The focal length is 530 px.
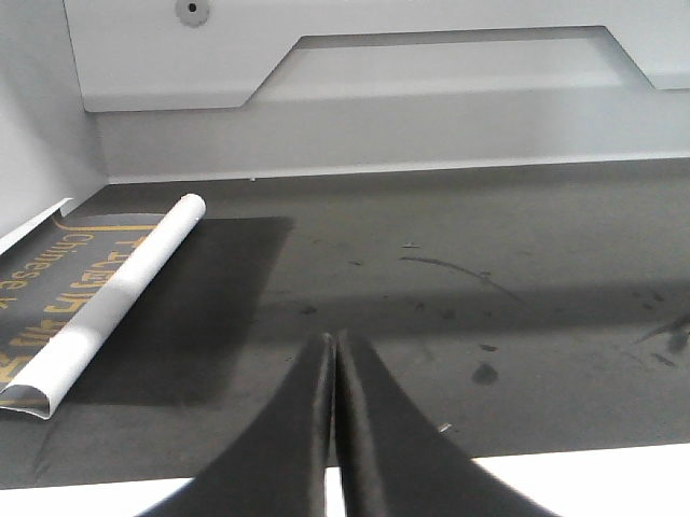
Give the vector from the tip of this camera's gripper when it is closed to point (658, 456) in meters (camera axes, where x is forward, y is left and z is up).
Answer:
(0.165, -0.174, -0.089)

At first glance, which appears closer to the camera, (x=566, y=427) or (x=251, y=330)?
(x=566, y=427)

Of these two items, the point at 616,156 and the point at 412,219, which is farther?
the point at 616,156

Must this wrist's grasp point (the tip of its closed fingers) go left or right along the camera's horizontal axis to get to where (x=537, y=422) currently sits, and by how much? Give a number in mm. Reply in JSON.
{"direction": "right", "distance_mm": 132}

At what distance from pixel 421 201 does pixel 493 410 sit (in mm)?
484

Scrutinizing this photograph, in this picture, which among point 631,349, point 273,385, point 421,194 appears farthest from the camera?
point 421,194

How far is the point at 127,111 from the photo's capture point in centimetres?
93.2

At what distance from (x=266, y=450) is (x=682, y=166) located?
110.0 cm

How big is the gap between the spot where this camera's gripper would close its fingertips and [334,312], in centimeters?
37.3

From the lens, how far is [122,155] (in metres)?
0.97

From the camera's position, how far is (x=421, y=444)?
0.241 feet

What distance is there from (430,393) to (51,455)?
0.25m

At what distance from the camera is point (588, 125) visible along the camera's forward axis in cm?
98.9

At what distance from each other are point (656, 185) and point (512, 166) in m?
0.23

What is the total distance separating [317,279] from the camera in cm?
56.3

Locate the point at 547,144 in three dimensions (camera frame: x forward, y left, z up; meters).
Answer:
(1.000, -0.403, 0.168)

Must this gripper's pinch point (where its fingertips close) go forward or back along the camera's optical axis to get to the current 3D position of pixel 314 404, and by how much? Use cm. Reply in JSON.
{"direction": "back", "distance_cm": 3.6}

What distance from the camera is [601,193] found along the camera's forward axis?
2.689 ft

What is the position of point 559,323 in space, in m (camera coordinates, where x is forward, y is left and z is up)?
(0.458, -0.195, -0.077)

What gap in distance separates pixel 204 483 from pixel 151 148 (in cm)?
96.8

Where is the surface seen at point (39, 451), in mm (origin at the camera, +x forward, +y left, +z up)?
(336, 184, -137)

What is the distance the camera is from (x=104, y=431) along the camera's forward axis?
1.152 ft

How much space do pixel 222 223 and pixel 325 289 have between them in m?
0.27

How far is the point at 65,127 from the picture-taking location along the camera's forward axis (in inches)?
32.67

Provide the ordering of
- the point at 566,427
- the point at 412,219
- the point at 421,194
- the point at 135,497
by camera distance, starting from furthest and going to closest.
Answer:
1. the point at 421,194
2. the point at 412,219
3. the point at 566,427
4. the point at 135,497

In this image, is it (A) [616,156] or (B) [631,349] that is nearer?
(B) [631,349]

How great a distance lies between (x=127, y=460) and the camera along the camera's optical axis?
327mm
